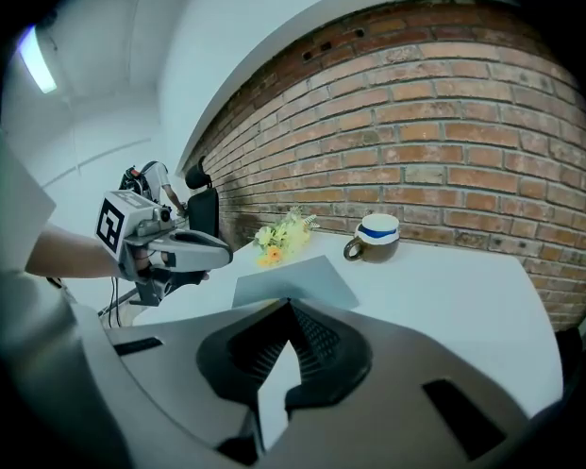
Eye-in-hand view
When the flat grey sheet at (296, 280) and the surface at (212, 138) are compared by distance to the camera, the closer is the flat grey sheet at (296, 280).
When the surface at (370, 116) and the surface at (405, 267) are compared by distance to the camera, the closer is the surface at (405, 267).
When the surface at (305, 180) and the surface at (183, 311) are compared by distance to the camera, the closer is the surface at (183, 311).
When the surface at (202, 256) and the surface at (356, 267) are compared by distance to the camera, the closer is the surface at (202, 256).
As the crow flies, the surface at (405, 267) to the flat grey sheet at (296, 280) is 9.1in.
